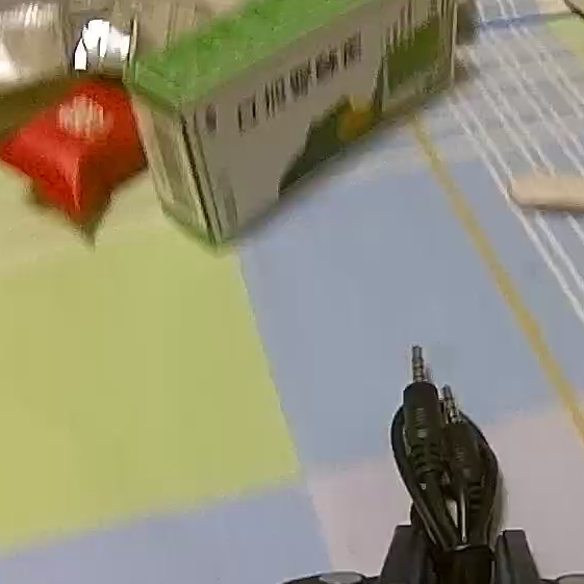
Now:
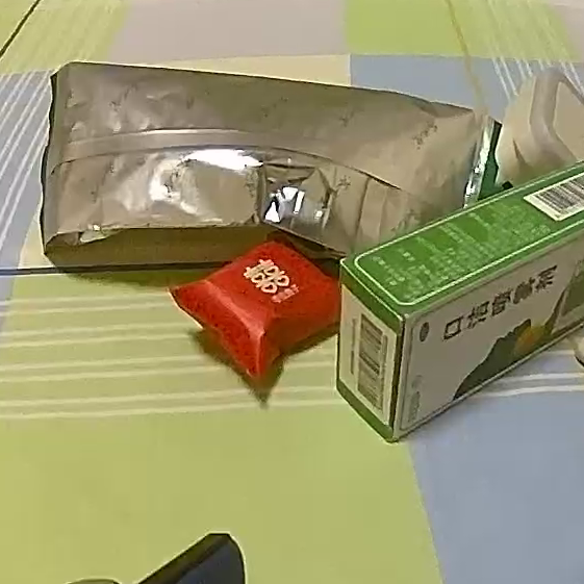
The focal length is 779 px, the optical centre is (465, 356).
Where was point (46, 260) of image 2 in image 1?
out of view
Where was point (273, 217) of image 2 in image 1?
[81, 58]
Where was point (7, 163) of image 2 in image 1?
out of view
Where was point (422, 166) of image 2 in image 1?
out of view
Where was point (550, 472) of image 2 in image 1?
[389, 252]
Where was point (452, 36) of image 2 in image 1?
out of view
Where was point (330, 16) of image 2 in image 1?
out of view
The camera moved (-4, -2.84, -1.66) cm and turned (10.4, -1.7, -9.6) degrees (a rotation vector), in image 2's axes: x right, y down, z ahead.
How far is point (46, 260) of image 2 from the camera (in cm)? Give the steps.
Match in image 1: out of view, so can't triangulate
Depth by eye ≈ 27.0 cm
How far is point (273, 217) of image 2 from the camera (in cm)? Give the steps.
Match in image 1: (81, 58)
Lens distortion: too large to triangulate
Depth by eye ≈ 25.8 cm
